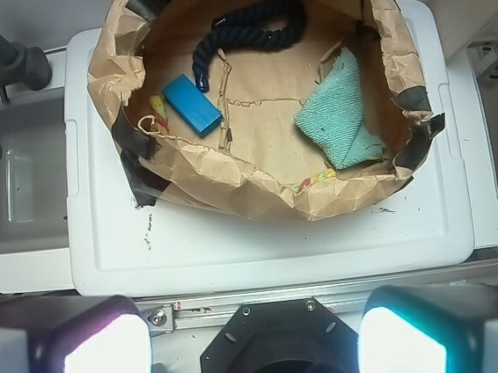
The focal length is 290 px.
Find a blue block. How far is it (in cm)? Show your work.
Position in the image: (191, 105)
Edges: (170, 83), (213, 128)
Span in pixels = sqrt((213 - 170)^2 + (128 - 83)^2) = 62 px
Real span ≈ 6.6 cm
Depth = focal length * real span / span in pixels = 290 * 6.6 / 62 = 30.9 cm
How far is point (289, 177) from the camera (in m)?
0.297
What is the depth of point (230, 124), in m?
0.303
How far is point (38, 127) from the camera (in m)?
0.387
